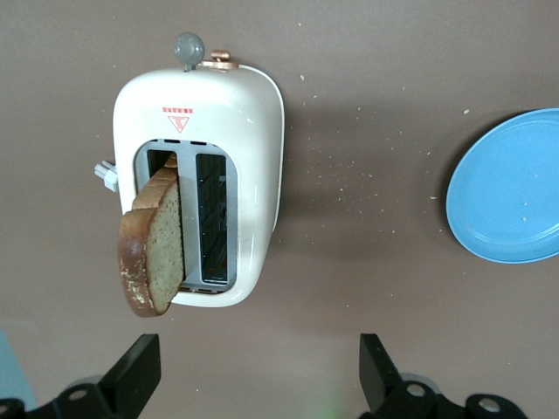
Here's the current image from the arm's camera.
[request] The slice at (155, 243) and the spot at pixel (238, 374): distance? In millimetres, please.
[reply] 443 mm
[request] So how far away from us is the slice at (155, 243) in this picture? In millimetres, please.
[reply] 249 mm
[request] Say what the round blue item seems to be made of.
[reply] It seems to be made of plastic.
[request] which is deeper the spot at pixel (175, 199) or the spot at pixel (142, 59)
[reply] the spot at pixel (142, 59)
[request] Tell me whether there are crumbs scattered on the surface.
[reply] Yes, small pale crumbs are scattered on the surface.
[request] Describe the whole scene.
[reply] A white toaster sits on a brownish-grey surface, seen from above, with a slice of bread sticking out of one slot. A round blue plate lies to the right, with crumbs scattered between them. Two dark gripper fingers reach in from the bottom edge.
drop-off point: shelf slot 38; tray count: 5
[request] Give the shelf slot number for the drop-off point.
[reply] The drop-off point is shelf slot 38.
